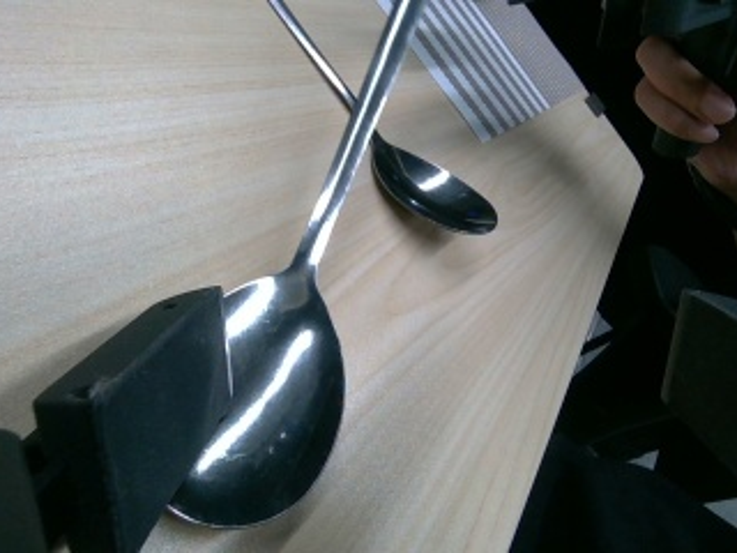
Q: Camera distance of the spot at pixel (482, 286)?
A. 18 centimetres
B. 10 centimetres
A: A
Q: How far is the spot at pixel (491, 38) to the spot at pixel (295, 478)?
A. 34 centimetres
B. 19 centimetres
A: A
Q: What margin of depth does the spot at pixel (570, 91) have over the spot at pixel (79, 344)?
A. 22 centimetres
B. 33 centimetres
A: B
